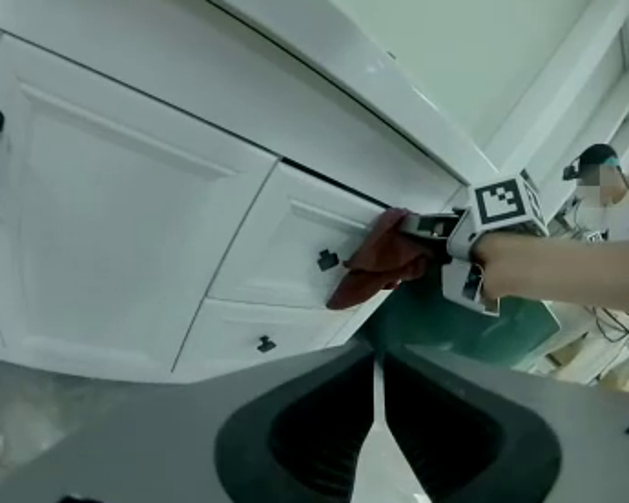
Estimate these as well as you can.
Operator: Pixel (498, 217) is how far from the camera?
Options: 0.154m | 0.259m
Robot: 0.259m
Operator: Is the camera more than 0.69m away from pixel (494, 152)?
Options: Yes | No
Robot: Yes
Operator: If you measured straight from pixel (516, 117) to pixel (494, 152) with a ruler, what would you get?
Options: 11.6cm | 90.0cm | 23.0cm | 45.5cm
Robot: 23.0cm
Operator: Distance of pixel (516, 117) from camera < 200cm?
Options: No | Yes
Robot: Yes
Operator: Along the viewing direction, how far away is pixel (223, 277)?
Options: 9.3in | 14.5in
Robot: 14.5in
